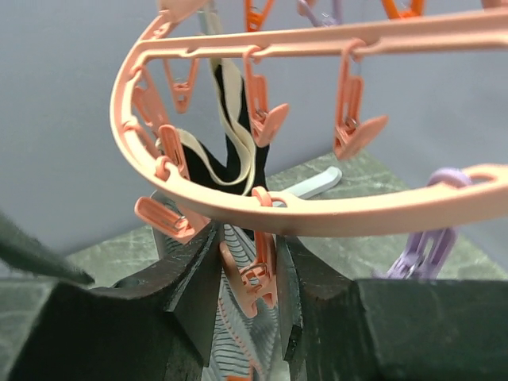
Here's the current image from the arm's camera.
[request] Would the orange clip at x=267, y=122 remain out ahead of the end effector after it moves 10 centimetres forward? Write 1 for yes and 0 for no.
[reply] 0
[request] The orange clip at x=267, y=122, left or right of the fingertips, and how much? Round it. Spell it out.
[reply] Right one centimetre
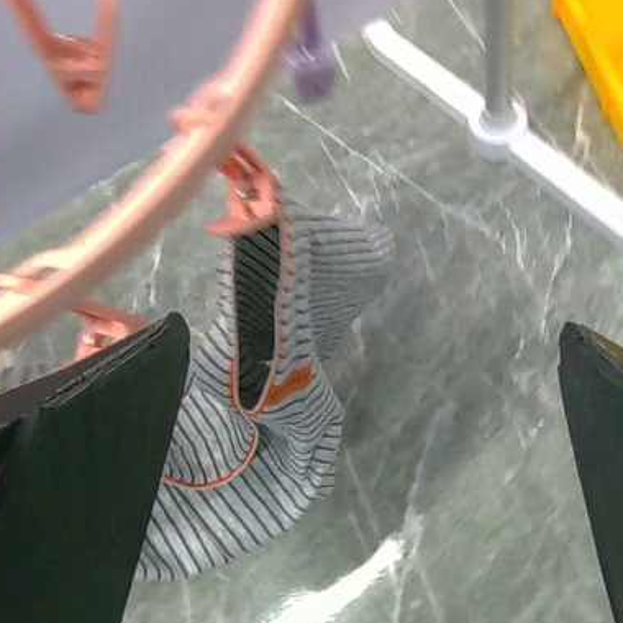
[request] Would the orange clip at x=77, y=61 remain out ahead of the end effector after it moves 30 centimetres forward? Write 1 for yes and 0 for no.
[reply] 0
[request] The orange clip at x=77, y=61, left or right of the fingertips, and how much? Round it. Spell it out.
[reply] Left twelve centimetres
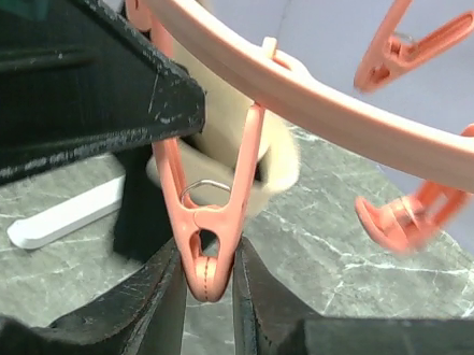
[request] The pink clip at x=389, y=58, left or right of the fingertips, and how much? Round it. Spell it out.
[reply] Right eight centimetres
